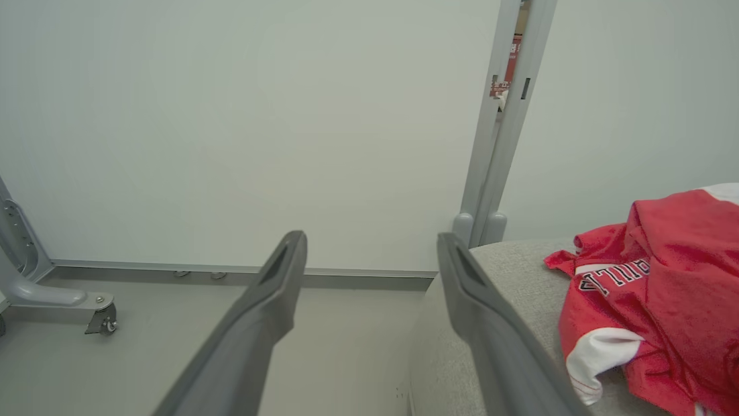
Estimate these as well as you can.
Estimate the distance from the camera to the surface at [361, 11]. Answer in cm.
52.4 cm
I need to know: is the surface at [467, 313] nearer the camera than the surface at [190, 113] is? (yes/no)
yes
distance from camera to the surface at [702, 70], in cm?
55.0 cm
In this picture, how far from the camera is the surface at [40, 133], in cm?
60.1 cm
Estimate depth: the surface at [244, 49]. Answer in cm.
54.7 cm
